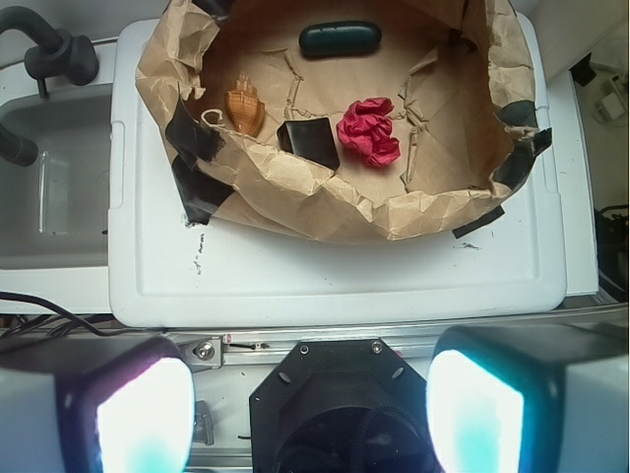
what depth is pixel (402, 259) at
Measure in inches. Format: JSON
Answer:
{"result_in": 11.2}
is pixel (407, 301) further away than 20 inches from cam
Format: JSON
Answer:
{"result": false}
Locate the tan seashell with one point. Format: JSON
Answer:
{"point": [243, 106]}
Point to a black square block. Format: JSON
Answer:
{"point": [310, 137]}
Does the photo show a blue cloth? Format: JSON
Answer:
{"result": false}
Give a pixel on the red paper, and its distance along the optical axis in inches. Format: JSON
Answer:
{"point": [370, 131], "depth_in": 10.3}
